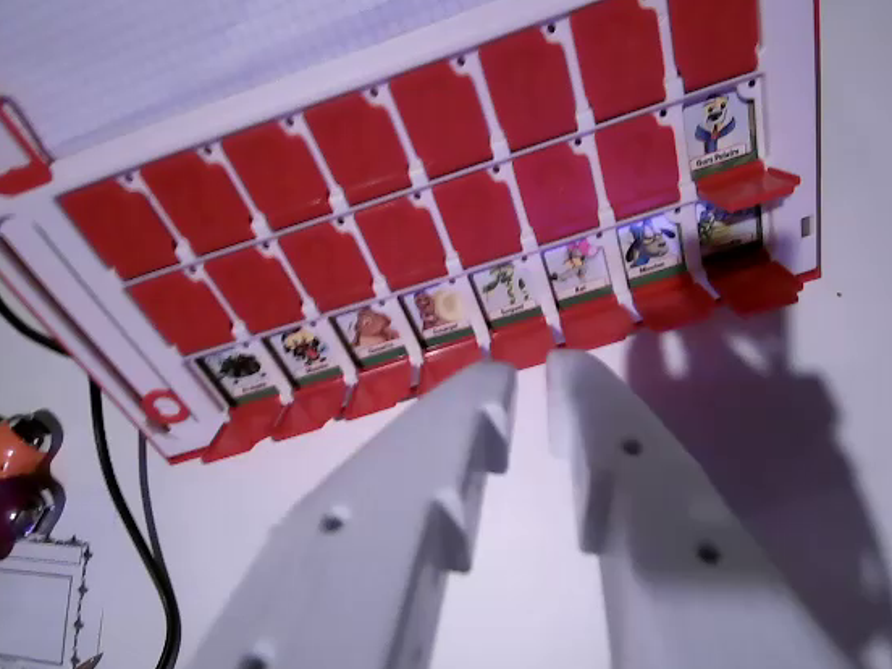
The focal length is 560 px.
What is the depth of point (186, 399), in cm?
24.9
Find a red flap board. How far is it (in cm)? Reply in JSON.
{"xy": [450, 120], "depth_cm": 19.2}
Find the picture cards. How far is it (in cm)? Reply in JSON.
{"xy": [511, 288], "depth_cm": 23.8}
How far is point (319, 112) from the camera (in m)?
0.188
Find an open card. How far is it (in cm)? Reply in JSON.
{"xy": [721, 130], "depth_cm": 20.7}
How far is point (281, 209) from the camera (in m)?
0.205
